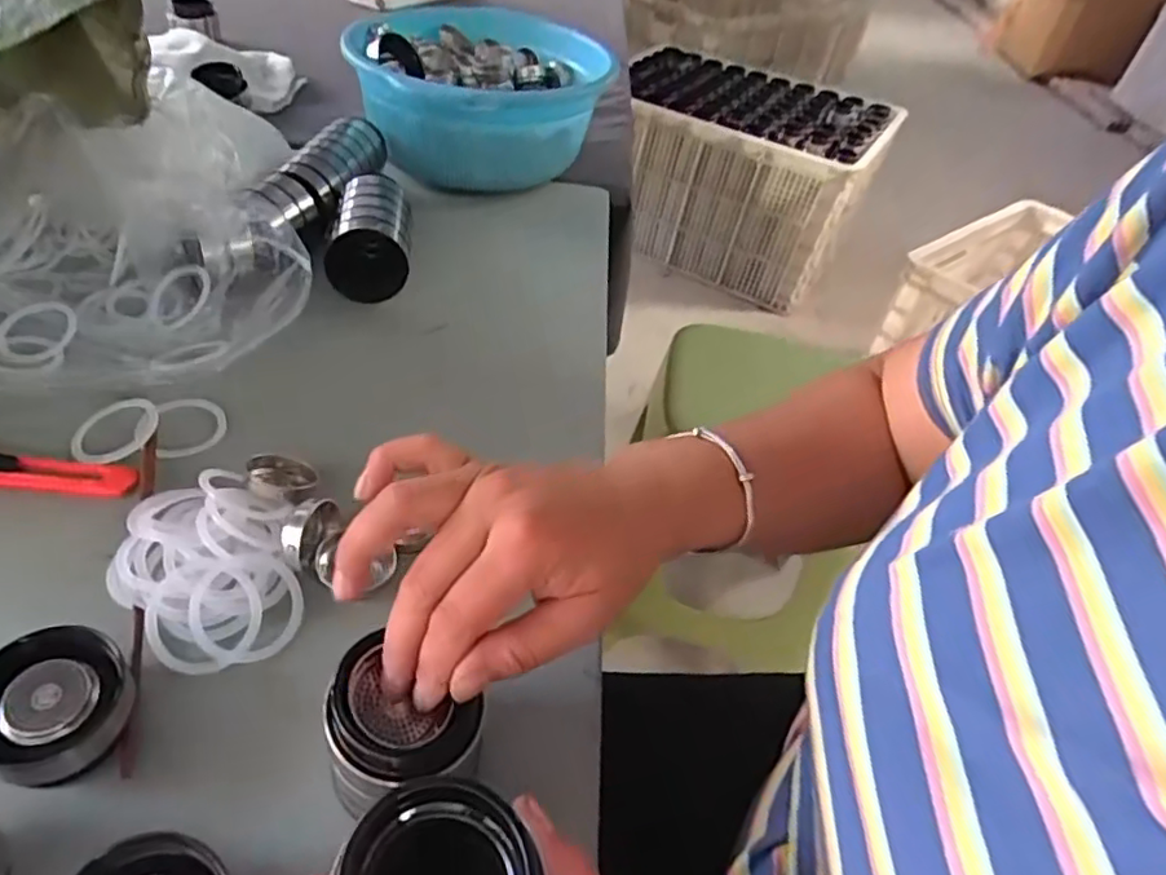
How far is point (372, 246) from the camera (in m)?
0.602
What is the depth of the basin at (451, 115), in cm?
81.4
